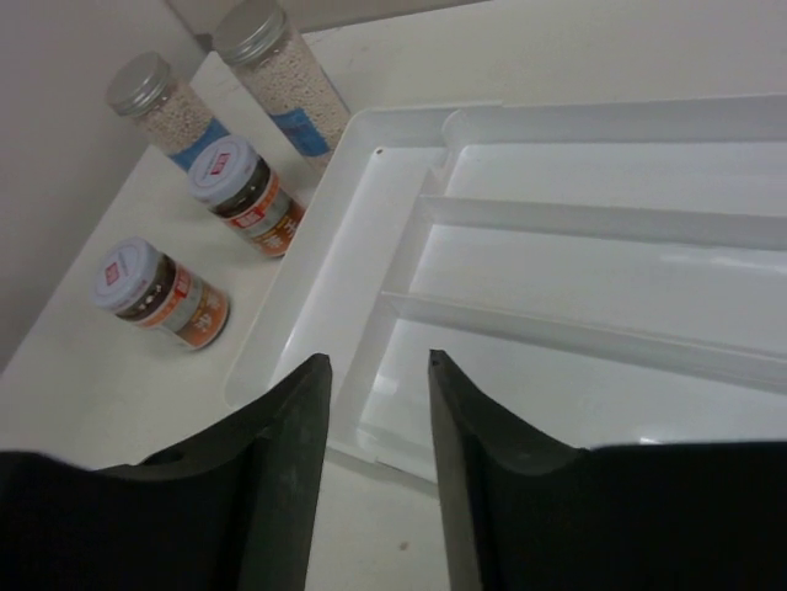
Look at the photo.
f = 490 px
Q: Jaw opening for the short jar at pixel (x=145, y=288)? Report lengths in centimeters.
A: ~5.7 centimeters
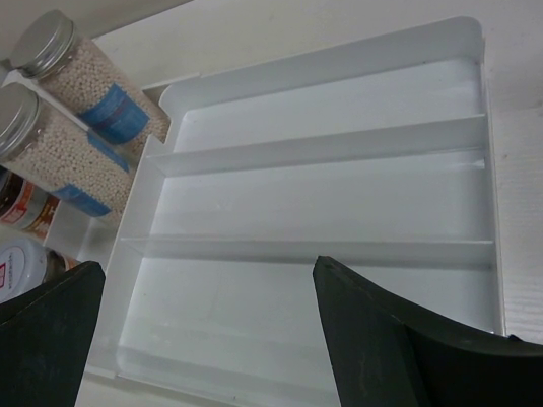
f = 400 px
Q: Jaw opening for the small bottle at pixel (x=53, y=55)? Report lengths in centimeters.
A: ~5.3 centimeters
